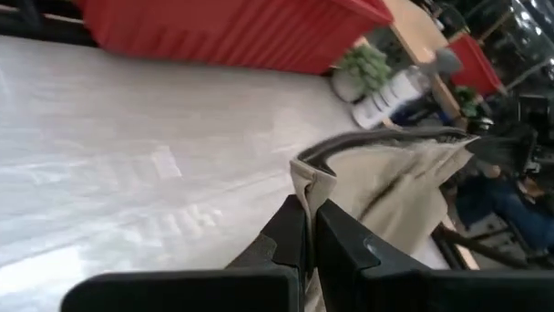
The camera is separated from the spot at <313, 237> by 89mm.
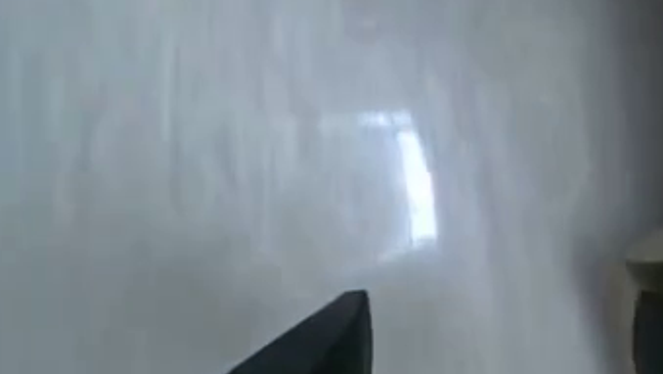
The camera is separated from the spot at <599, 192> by 189mm.
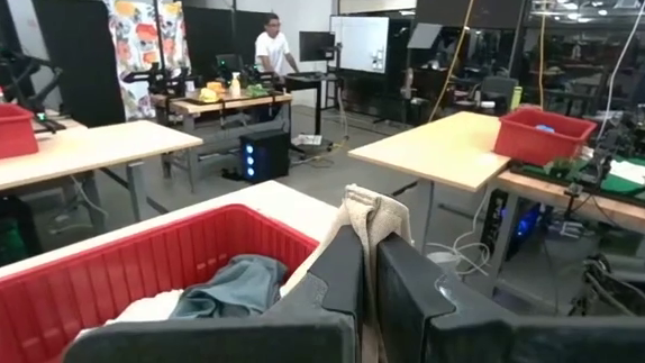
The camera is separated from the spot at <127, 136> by 2296mm.
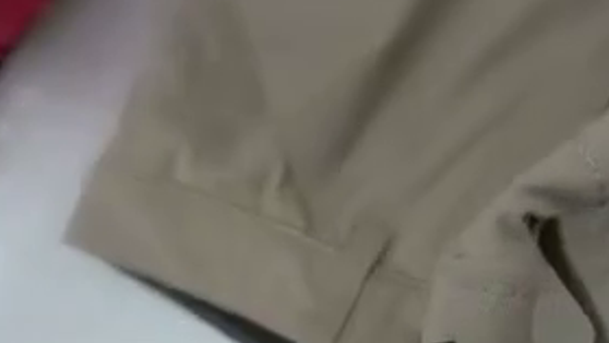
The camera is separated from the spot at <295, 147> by 321mm.
